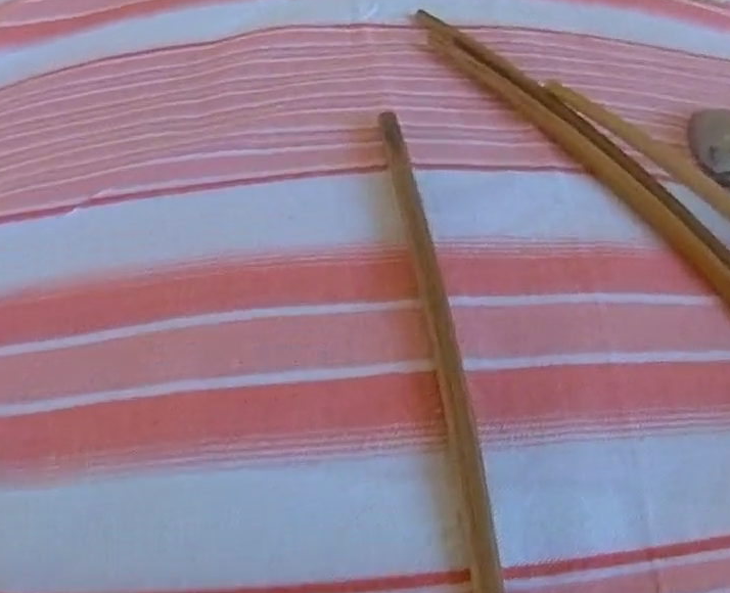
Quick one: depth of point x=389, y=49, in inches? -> 8.4 inches
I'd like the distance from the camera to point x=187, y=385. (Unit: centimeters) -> 13.5 centimeters
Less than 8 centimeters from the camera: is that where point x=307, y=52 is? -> no
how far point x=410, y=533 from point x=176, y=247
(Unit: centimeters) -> 9.2 centimeters
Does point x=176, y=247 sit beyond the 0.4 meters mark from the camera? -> no
